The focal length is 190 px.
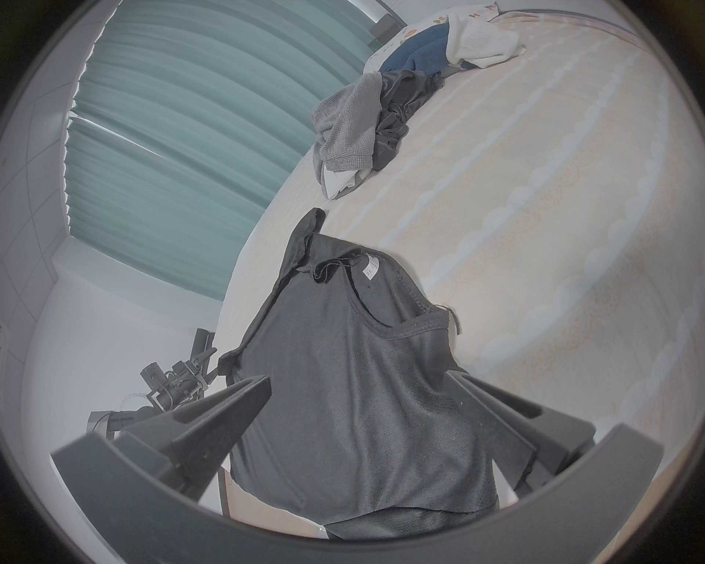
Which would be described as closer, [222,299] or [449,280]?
[449,280]

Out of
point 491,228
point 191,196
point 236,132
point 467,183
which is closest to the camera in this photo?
point 491,228

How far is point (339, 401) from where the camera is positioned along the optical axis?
16.8 cm

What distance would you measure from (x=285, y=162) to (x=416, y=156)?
1456 millimetres

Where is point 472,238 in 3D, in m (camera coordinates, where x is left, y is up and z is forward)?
(-0.097, 0.035, 0.135)

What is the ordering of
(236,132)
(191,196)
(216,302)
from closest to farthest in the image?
(236,132) → (191,196) → (216,302)

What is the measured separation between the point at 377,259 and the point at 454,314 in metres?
0.102

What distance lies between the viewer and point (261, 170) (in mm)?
1304

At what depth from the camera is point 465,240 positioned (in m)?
0.139

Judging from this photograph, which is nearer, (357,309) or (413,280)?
(413,280)

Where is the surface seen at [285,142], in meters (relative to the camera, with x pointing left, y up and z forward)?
(0.499, 1.045, 1.178)

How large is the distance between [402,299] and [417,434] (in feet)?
0.348

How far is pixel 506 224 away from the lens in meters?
0.116

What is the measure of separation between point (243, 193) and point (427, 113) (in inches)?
64.46

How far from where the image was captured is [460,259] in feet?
0.452

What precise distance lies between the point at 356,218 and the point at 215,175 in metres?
1.660

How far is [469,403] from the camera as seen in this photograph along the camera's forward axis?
6.3cm

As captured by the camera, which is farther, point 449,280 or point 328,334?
point 328,334

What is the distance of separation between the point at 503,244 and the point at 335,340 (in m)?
0.181

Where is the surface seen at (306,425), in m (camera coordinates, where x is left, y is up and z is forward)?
(0.052, -0.164, 0.184)

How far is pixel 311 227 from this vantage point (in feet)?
1.115

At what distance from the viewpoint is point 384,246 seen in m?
0.207

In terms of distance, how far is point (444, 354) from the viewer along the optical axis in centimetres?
11.9
